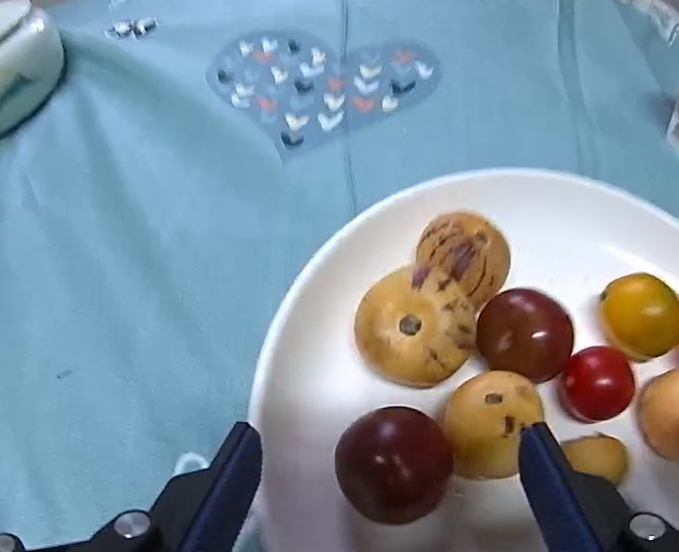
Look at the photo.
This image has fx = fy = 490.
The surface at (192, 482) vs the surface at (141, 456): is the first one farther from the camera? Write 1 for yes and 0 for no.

0

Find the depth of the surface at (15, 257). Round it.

24 cm

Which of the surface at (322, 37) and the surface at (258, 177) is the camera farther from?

The surface at (322, 37)

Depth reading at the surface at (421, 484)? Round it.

14 cm

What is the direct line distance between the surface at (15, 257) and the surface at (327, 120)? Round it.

21 cm

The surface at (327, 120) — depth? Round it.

30 cm

